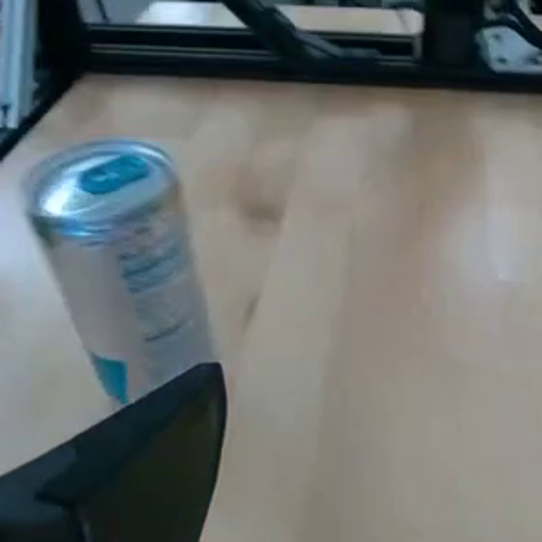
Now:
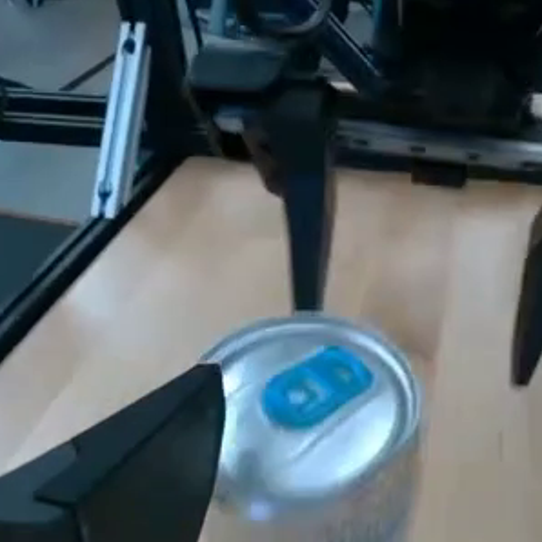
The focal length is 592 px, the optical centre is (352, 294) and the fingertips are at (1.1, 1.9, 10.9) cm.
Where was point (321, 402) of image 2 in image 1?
[113, 180]
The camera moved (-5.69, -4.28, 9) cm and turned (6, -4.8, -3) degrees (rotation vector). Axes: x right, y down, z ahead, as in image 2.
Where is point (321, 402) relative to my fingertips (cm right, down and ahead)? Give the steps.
In image 1: (113, 180)
Lens distortion: small
Corrected for the turn = (113, 180) rotated by (-6, 4.8, 3) degrees = (176, 235)
Disparity in y = 235 − 402 = -167 px
Pixels from centre = 235 − 294 = -59 px
Depth = (focal length × move down − pixels from centre × move ahead) / disparity = (592 × (-4.28) − (-59) × 9) / (-167) = (-2533.76 − (-531)) / (-167) = -2002.76 / (-167) = 12.0 cm
Right of the camera = (x − centre x) × depth / focal length = (321 − 352) × 12.0 / 592 = -0.6 cm
Down from the camera = (y − centre y) × depth / focal length = (402 − 294) × 12.0 / 592 = 2.2 cm
From the fingertips = (right, down, depth) − fingertips = (-0.6, 2.2, 12.0) − (1.1, 1.9, 10.9) = (-1.7, 0.3, 1.1) cm
Would closing now pinch that exact spot? maybe
